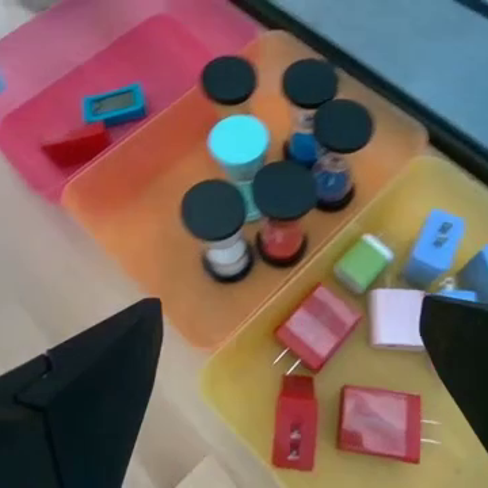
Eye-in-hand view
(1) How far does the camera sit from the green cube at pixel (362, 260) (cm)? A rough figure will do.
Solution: 35 cm.
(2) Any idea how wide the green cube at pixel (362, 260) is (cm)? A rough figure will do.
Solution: 3 cm.
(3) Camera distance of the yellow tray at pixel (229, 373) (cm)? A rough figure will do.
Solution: 36 cm.
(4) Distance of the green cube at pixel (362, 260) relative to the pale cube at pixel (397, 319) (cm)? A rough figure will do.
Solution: 5 cm.
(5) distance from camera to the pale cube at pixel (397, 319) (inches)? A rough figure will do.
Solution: 13 in.
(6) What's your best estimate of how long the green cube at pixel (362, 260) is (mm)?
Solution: 46 mm.
